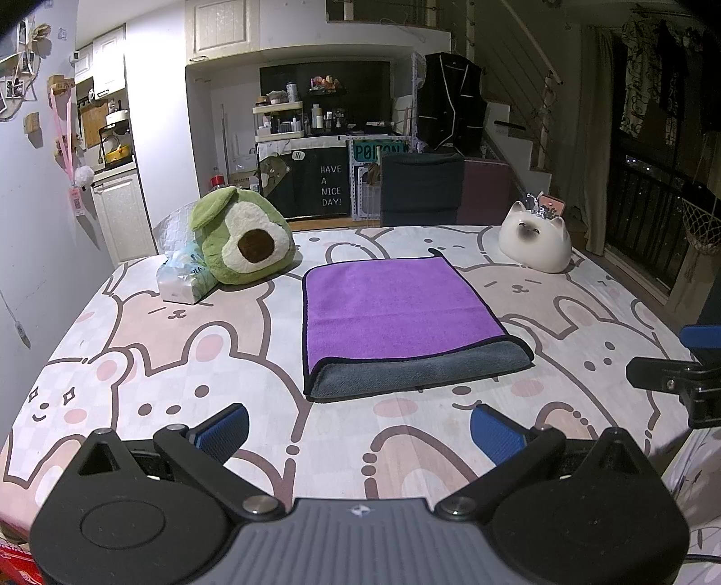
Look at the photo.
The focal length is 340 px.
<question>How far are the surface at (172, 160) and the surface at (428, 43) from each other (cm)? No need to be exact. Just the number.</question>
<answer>180</answer>
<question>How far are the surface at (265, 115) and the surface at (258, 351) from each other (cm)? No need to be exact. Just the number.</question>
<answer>208</answer>
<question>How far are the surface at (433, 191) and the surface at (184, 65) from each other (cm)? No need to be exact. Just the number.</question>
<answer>172</answer>
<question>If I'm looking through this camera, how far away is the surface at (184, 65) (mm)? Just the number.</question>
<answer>1368</answer>
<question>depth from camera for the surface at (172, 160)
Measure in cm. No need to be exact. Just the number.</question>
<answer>175</answer>
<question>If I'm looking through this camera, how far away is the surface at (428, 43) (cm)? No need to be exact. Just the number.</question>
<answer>150</answer>
